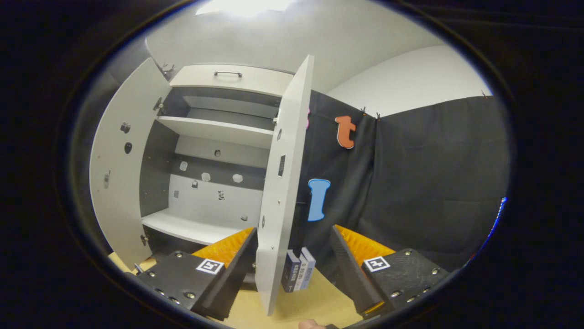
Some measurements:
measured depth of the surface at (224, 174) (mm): 648
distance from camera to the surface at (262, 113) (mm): 644
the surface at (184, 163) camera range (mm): 581
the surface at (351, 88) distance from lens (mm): 1688
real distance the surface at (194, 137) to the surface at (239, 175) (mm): 325
